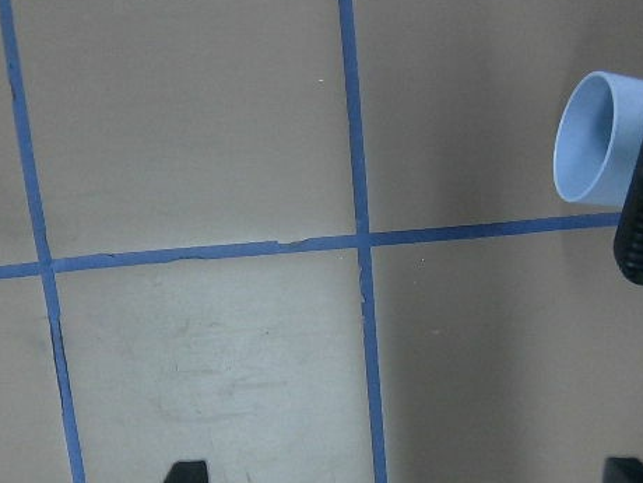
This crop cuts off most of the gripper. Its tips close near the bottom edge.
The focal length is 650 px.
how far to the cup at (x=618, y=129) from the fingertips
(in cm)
28.6 centimeters
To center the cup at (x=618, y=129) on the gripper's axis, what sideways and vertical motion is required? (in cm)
13.0 centimeters to the right, 9.6 centimeters up
